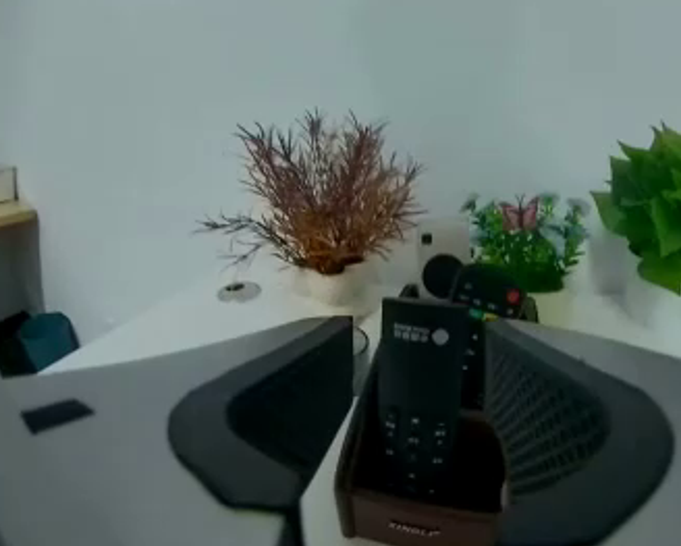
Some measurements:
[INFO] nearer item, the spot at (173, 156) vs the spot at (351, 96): spot at (351, 96)
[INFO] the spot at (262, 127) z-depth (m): 0.48
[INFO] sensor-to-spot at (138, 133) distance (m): 0.61
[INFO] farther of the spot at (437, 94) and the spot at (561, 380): spot at (437, 94)
